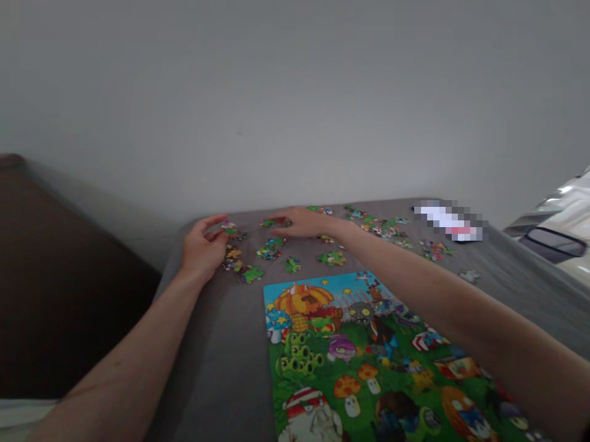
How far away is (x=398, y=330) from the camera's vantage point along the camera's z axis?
257 millimetres

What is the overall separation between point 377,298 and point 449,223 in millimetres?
312

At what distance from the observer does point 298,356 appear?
23.3 centimetres

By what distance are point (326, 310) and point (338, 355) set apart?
64mm

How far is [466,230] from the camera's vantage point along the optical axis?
1.397 ft

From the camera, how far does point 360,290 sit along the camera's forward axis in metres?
0.307

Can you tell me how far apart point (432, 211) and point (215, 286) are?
51.7 cm

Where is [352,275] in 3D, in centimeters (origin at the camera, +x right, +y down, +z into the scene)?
(9.8, 12.4, 33.1)

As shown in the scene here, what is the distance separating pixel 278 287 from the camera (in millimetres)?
313

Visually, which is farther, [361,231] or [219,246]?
[219,246]

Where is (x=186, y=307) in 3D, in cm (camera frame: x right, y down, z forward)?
(-13.7, 14.6, 25.2)

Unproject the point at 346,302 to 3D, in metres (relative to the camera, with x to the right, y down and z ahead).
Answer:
(0.076, 0.163, 0.290)

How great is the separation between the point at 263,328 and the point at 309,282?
0.104 metres

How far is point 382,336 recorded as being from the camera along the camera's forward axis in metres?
0.251

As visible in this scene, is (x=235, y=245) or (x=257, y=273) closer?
(x=257, y=273)

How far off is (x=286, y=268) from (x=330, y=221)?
135 millimetres

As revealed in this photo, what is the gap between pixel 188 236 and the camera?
0.307m

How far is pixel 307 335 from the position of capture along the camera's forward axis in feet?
0.826

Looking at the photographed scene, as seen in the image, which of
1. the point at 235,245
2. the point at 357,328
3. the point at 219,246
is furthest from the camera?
the point at 235,245

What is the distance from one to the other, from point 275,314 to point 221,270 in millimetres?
131

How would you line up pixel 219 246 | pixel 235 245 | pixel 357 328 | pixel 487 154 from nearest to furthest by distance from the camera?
pixel 357 328
pixel 219 246
pixel 235 245
pixel 487 154

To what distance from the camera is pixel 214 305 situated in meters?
0.287

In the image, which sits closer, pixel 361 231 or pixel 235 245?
pixel 361 231
